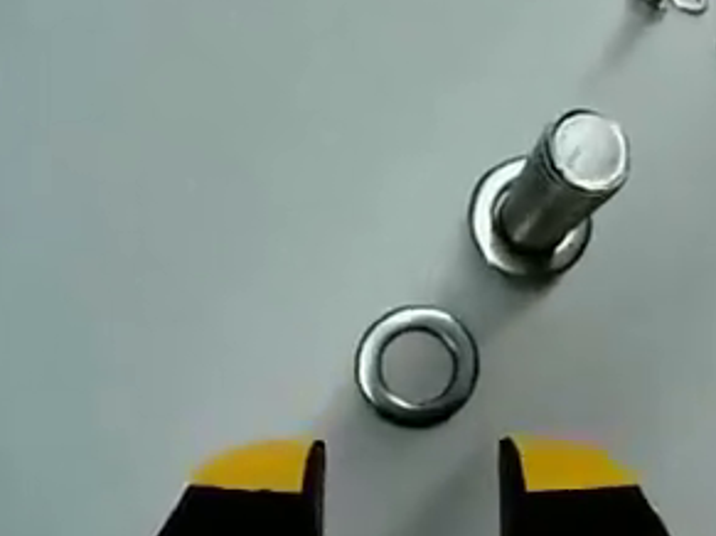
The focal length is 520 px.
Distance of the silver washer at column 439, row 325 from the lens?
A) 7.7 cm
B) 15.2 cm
B) 15.2 cm
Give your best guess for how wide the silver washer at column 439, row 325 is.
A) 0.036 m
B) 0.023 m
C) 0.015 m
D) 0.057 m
A) 0.036 m
